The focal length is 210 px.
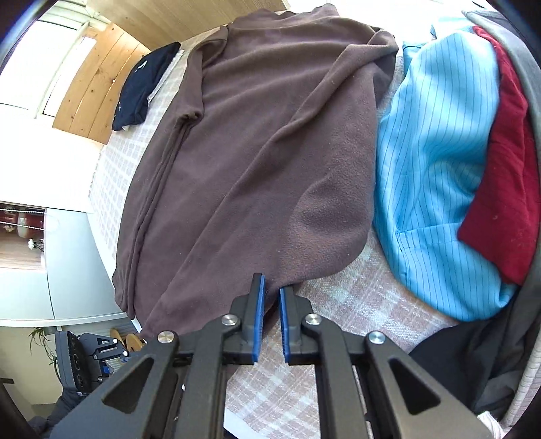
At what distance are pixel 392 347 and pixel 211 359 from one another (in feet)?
0.215

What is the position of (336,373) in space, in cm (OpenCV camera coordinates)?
(2.1, 4.5, 4.9)

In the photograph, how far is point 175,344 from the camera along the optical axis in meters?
0.064

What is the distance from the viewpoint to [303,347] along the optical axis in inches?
2.67

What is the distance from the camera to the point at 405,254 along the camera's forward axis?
5.18 inches

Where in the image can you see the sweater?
(271, 151)

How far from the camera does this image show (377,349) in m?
0.058

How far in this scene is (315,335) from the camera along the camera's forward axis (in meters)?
0.071

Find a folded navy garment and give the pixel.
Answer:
[142, 87]

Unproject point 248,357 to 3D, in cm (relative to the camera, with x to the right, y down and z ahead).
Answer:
(-0.8, 4.9, 6.6)

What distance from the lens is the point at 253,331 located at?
76 millimetres

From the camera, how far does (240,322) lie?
80 millimetres

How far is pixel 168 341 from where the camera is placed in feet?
0.210

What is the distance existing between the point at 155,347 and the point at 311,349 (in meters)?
0.059
